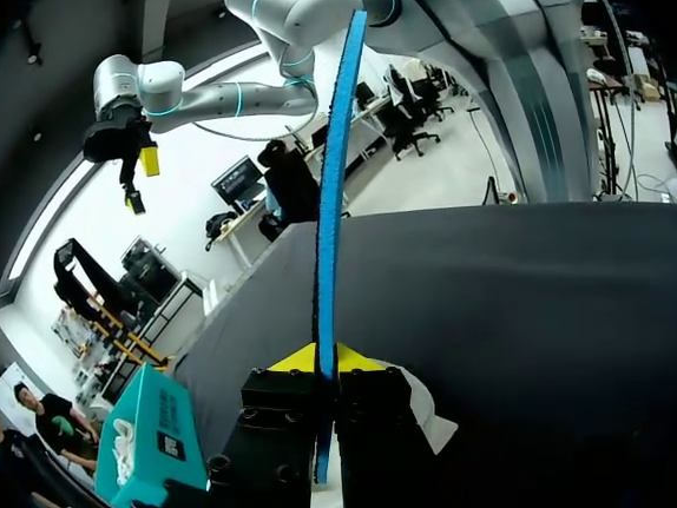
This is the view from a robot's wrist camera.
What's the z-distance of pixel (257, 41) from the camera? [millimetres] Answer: 2396 mm
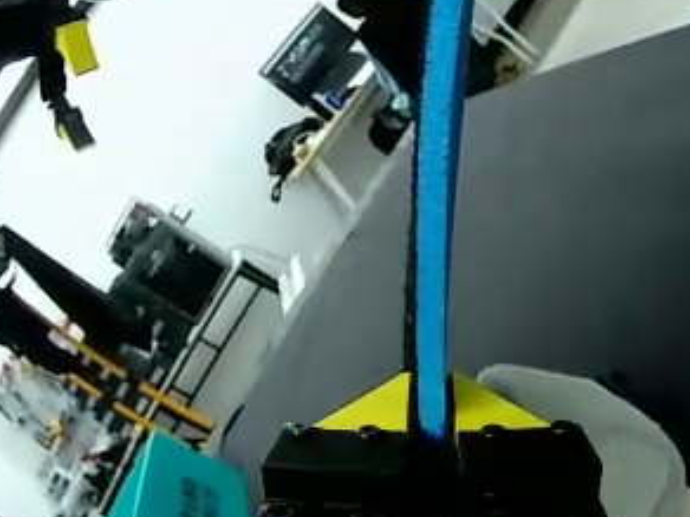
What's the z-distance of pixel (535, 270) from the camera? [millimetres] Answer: 355 mm
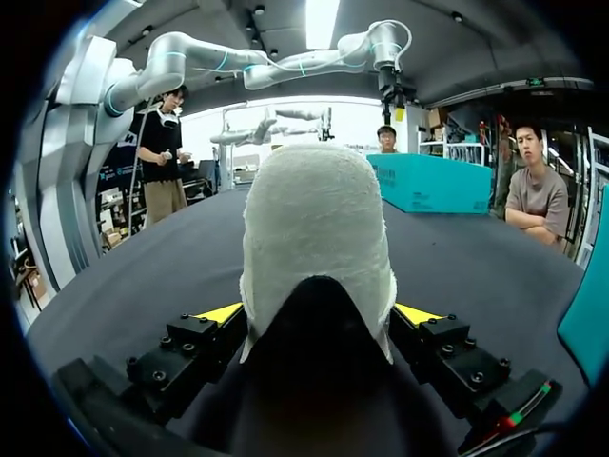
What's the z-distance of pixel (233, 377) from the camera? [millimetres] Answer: 90 mm
